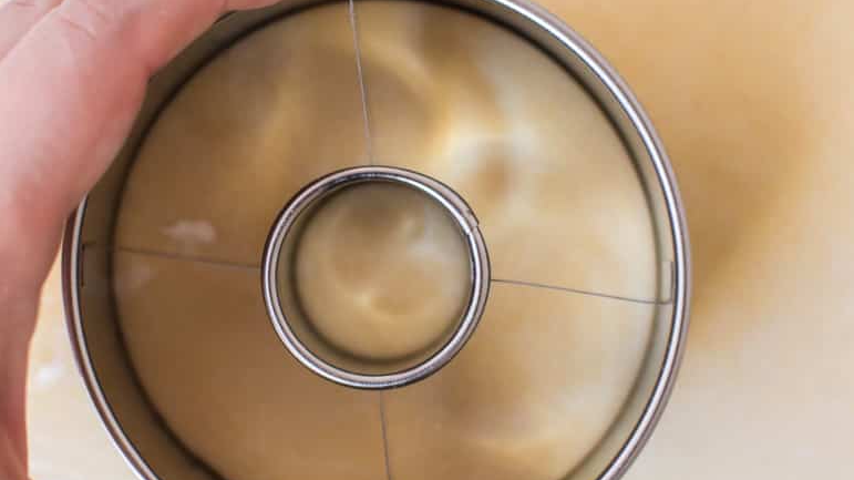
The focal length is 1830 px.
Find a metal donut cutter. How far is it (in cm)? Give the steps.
Location: (349, 357)
Opposite edges: (93, 401), (672, 173)
Size in pixels = sqrt((672 - 93)**2 + (401 - 173)**2) = 622 px
Physical size ~ 8.7 cm
Depth = focal length * physical size / size in pixels = 1830 * 8.7 / 622 = 25.6 cm
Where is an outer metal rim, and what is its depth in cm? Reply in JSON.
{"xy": [677, 287], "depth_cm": 24.6}
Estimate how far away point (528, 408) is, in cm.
26.2
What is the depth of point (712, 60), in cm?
28.6
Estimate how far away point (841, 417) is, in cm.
27.8
